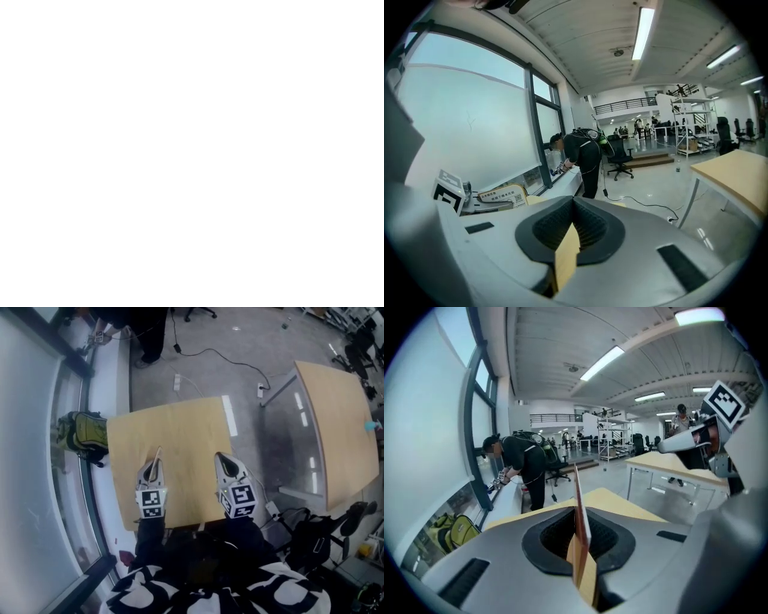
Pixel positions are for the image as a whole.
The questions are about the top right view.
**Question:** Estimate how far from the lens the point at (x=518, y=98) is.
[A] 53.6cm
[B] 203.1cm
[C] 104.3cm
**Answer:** [C] 104.3cm

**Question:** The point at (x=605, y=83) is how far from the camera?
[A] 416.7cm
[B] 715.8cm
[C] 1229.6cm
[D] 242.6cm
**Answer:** [D] 242.6cm

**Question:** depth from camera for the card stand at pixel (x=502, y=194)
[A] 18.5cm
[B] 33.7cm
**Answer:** [A] 18.5cm

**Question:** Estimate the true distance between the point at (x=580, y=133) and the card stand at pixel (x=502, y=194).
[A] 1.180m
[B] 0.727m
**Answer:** [A] 1.180m

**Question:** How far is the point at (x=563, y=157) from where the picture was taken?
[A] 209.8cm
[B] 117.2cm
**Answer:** [A] 209.8cm

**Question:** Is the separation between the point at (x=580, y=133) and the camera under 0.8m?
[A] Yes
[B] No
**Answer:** [B] No

